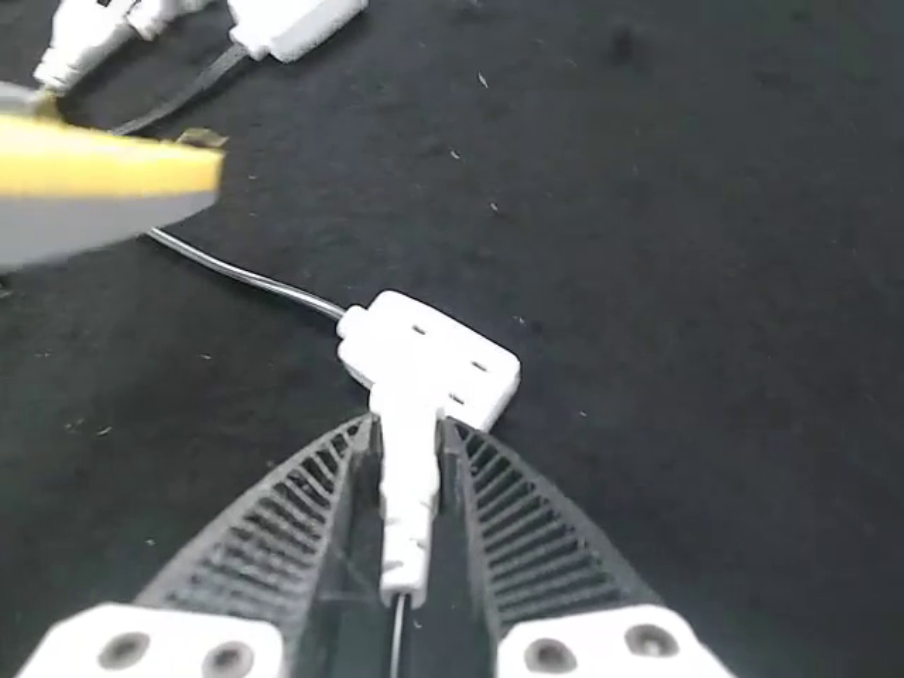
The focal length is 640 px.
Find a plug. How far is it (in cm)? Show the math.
Position in the image: (397, 339)
Endpoints: (341, 321), (512, 396)
Span in the image = sqrt((512 - 341)^2 + (396 - 321)^2) = 187 px
True span: about 5.6 cm
Depth = focal length * true span / span in the image = 640 * 5.6 / 187 = 19.2 cm
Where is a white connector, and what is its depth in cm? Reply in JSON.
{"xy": [280, 28], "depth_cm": 24.2}
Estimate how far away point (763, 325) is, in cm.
20.6
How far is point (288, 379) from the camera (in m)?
0.200
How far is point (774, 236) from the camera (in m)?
0.218
